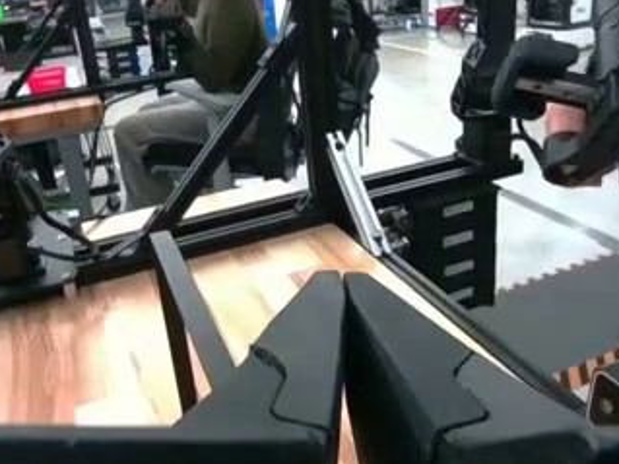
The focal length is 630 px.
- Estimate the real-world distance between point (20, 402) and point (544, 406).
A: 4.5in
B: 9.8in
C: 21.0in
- C
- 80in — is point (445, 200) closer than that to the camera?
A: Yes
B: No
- A
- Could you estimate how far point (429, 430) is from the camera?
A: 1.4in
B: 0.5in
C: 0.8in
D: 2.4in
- D
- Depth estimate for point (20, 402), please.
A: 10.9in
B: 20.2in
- B
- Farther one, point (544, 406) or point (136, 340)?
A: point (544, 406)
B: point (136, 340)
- B
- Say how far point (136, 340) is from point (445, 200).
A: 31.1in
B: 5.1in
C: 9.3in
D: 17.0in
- D
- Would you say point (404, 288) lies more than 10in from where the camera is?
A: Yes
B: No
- A
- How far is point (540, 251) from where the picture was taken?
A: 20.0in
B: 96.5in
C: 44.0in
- B
